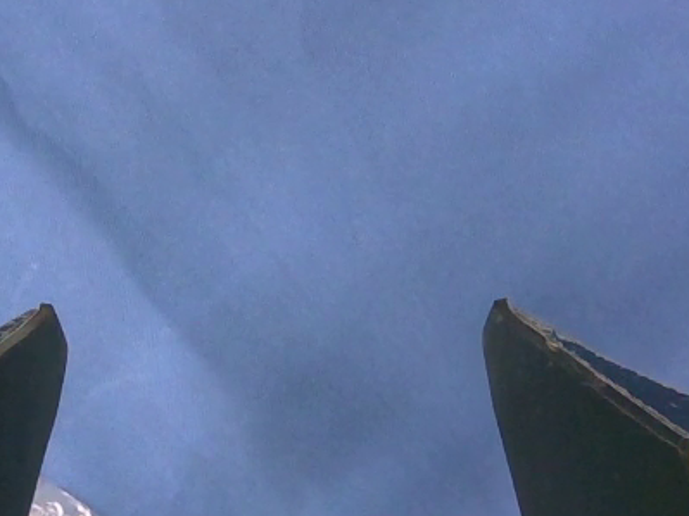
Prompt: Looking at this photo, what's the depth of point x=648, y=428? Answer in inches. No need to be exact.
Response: 4 in.

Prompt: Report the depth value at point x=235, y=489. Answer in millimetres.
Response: 222 mm.

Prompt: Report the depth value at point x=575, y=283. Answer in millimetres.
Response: 229 mm.

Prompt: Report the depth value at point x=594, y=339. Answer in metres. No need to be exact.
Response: 0.23 m.

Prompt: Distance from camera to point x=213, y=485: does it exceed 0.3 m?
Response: No.

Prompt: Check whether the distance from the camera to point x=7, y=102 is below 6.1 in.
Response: No.

